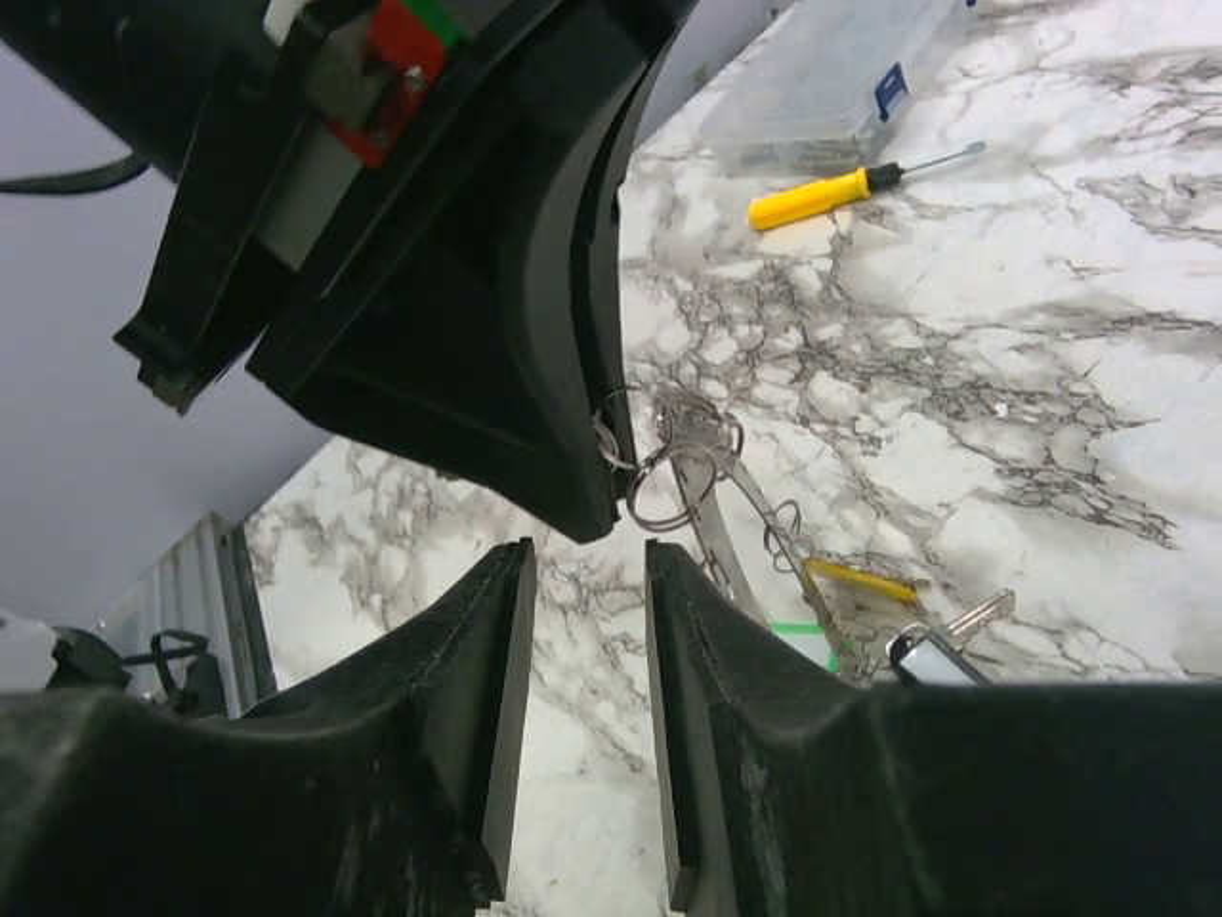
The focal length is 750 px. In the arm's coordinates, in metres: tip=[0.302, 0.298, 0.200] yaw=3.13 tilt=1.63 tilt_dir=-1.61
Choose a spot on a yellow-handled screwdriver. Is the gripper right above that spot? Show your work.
Yellow-handled screwdriver: pixel (812, 199)
Where the gripper would land: (587, 562)
Gap right in the image: about 0.063 m
Gap up in the image: about 0.369 m
Image right, in the arm's axes = (cos(yaw), sin(yaw)) = (cos(3.13), sin(3.13)) = (-1.000, 0.012)
Image up, in the arm's axes = (-sin(yaw), cos(yaw)) = (-0.012, -1.000)
Move = gap right * image right + gap up * image up = 0.063 * (-1.000, 0.012) + 0.369 * (-0.012, -1.000) = (-0.067, -0.368) m
New position = tip + move = (0.302, 0.298) + (-0.067, -0.368) = (0.235, -0.070) m
Distance to move = sqrt((-0.067)^2 + (-0.368)^2) = 0.374 m
Lined up (within 0.02 m)? 0.374 >= 0.02, so no
